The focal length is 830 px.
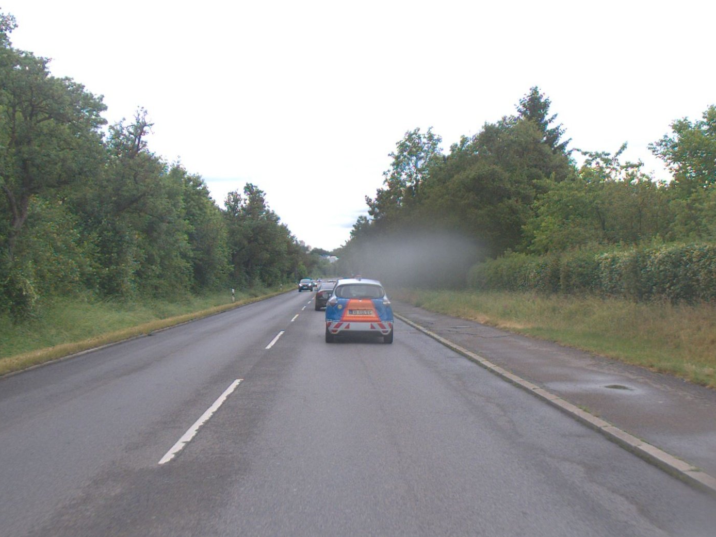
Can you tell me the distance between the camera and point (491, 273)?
141 feet

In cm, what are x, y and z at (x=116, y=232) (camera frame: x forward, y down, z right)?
(3620, -150, -1053)

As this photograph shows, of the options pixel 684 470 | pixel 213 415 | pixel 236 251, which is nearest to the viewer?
pixel 684 470

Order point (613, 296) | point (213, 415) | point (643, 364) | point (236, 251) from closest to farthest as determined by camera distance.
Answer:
point (213, 415) < point (643, 364) < point (613, 296) < point (236, 251)

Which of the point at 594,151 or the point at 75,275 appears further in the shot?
the point at 594,151

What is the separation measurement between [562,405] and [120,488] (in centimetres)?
590

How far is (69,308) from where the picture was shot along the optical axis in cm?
2802

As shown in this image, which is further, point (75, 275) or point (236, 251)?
point (236, 251)

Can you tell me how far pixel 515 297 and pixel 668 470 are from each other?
95.2 ft

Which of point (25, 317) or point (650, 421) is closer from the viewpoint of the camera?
point (650, 421)

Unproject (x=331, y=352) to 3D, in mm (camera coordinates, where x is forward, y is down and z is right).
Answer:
(17763, 1708, -571)

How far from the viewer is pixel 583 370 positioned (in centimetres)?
1331

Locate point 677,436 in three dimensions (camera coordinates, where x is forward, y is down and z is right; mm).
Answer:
(7930, 1523, 3036)

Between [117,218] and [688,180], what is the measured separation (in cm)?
2548

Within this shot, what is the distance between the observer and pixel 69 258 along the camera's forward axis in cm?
3301

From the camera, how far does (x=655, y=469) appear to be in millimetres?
6859

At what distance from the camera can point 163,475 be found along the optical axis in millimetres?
6487

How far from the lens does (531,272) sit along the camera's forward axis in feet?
116

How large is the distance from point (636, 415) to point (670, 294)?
13.2m

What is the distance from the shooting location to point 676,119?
37.6 meters

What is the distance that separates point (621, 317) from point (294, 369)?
447 inches

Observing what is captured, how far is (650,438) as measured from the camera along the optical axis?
312 inches

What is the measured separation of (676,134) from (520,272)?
9.32m
